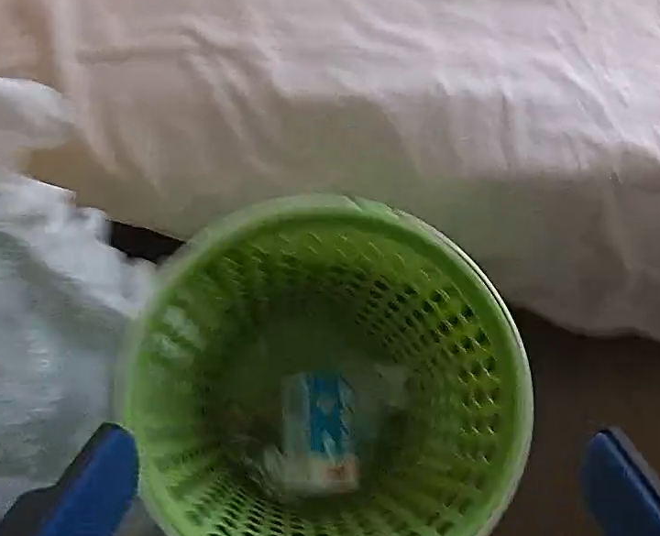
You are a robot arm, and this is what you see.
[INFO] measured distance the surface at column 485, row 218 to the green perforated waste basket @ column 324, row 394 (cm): 21.7
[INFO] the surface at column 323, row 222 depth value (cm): 39.1
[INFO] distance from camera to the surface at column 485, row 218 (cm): 45.3
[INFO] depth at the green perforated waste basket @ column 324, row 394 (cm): 51.8
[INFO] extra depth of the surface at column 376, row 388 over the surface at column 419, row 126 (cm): 11.6
